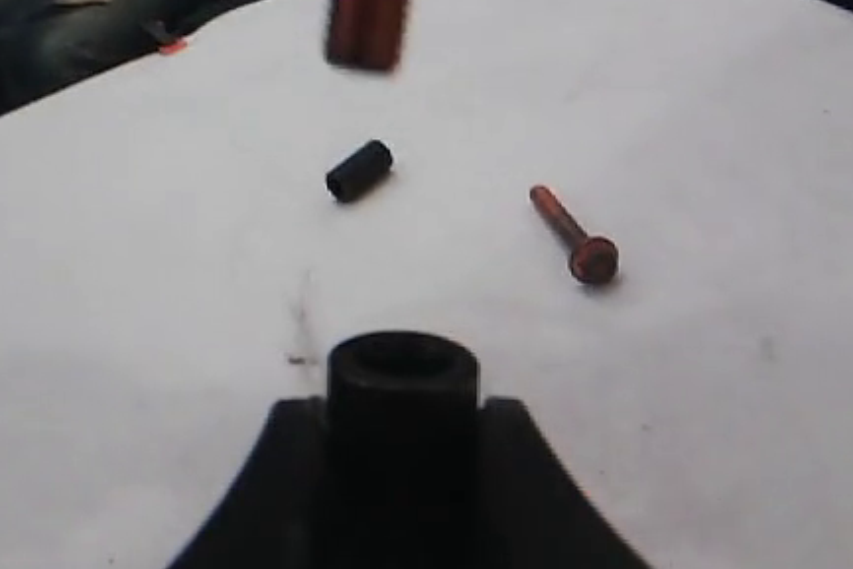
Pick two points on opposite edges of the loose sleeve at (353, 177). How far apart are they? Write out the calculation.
Real size ≈ 3.7 cm
Endpoints: (331, 195), (389, 150)
Size in the image = √((389 - 331)² + (195 - 150)²) = 73 px
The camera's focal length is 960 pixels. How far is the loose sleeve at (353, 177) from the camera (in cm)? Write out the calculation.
Depth = focal length · real size / size in the image = 960 · 3.7 / 73 = 48.7 cm
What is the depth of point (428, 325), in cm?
39.3
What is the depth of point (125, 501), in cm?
35.1
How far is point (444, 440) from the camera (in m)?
0.104
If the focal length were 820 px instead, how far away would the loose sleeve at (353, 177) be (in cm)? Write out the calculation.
Depth = focal length · real size / size in the image = 820 · 3.7 / 73 = 41.6 cm
